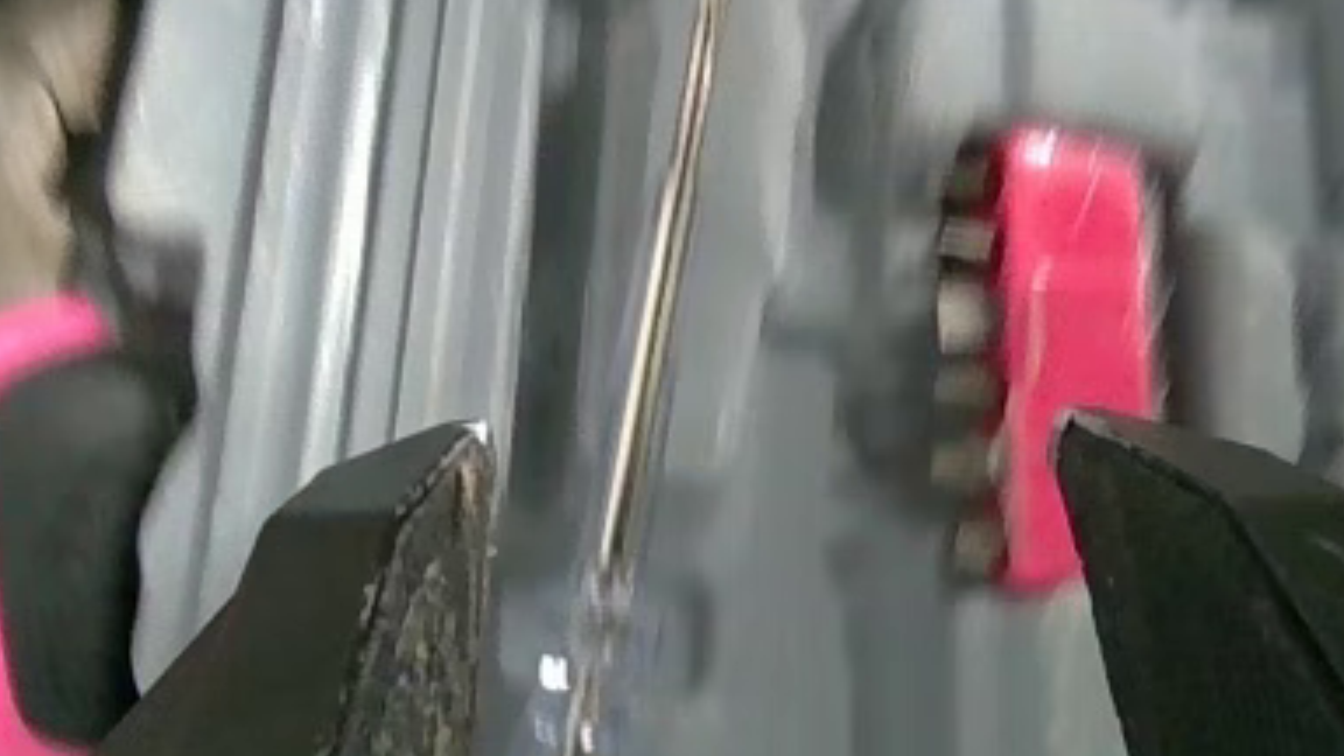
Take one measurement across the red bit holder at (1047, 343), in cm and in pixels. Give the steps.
Real span: about 4.8 cm
Edge pixels: (1040, 590), (1054, 128)
Apparent span = sqrt((1054 - 1040)^2 + (590 - 128)^2) = 462 px
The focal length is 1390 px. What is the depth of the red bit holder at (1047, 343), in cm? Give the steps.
Distance = focal length * real span / apparent span = 1390 * 4.8 / 462 = 14.4 cm
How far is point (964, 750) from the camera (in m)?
0.131
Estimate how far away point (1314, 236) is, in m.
0.154
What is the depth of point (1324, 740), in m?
0.067
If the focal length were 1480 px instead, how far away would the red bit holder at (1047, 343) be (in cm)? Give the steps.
Distance = focal length * real span / apparent span = 1480 * 4.8 / 462 = 15.4 cm
